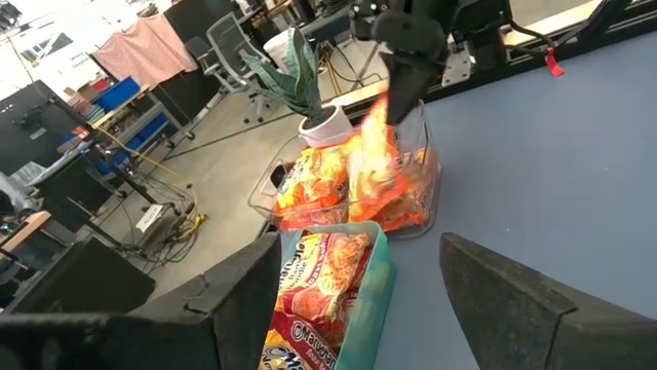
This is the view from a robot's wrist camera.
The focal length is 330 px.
Does pixel (338, 101) lie beyond 1.3 ft of the camera?
1: No
2: Yes
2
Depth reading at pixel (55, 227)?
1: 8 ft
2: 2 ft
3: 4 ft
1
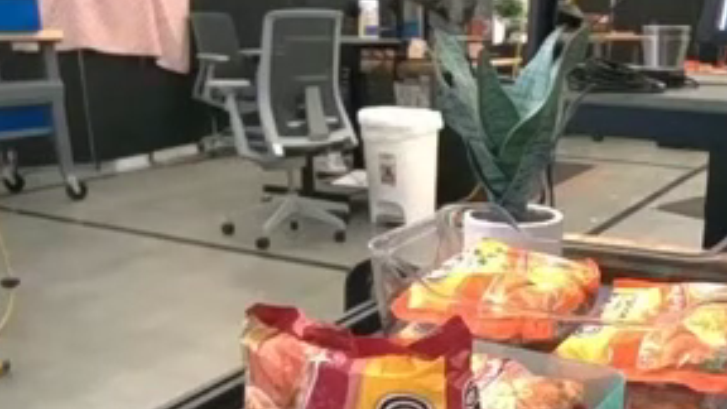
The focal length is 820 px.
Does pixel (450, 372) lie beyond 0.6 ft of the camera?
1: No
2: Yes
2
Depth reading at pixel (344, 137)?
1: 7 ft
2: 14 ft
2
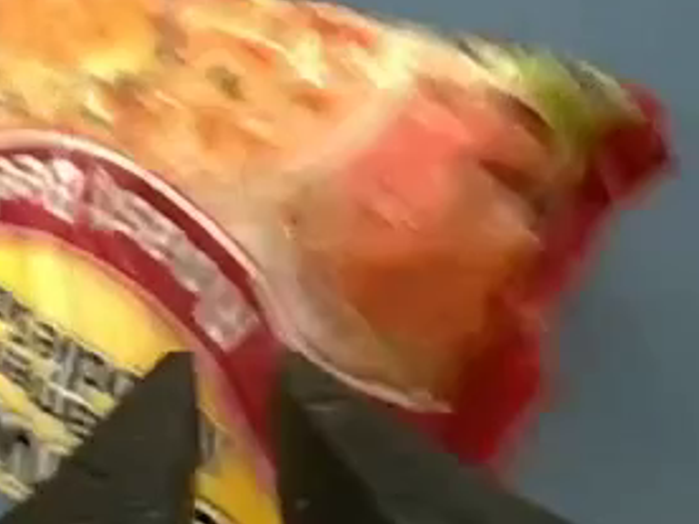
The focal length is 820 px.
Does pixel (31, 459) lie beyond 0.99 ft of the camera?
1: No
2: Yes
1
